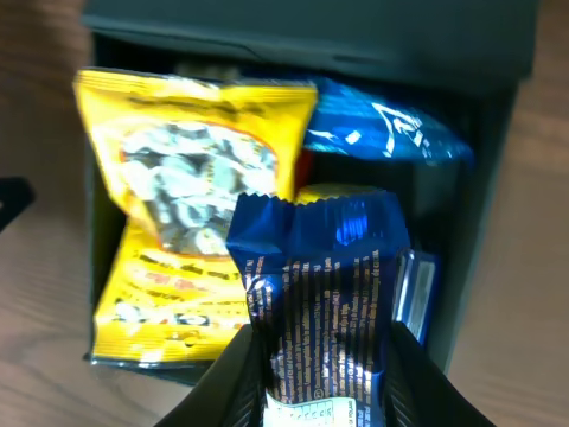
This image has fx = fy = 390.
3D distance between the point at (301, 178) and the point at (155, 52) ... 10 centimetres
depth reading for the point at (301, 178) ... 23 centimetres
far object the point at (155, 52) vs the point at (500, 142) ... the point at (155, 52)
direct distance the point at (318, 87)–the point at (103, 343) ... 19 centimetres
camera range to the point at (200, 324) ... 22 centimetres
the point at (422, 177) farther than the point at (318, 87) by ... 4 centimetres
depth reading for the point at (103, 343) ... 23 centimetres
